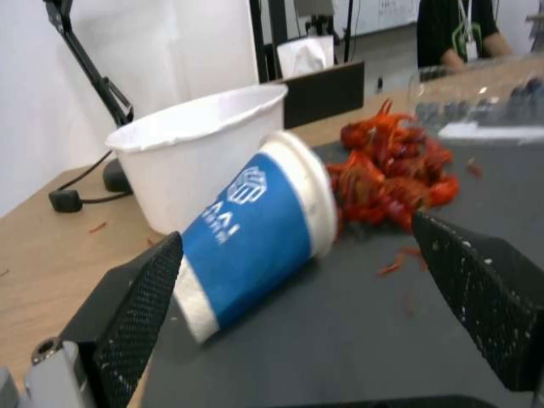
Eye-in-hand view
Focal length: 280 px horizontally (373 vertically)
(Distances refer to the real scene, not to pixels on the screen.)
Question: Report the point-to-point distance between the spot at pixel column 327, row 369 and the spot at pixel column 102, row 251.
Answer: The distance from the spot at pixel column 327, row 369 to the spot at pixel column 102, row 251 is 295 mm.

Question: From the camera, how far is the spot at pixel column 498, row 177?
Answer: In camera coordinates, the spot at pixel column 498, row 177 has a depth of 297 mm.

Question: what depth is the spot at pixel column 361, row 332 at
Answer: The range from the camera to the spot at pixel column 361, row 332 is 184 mm.

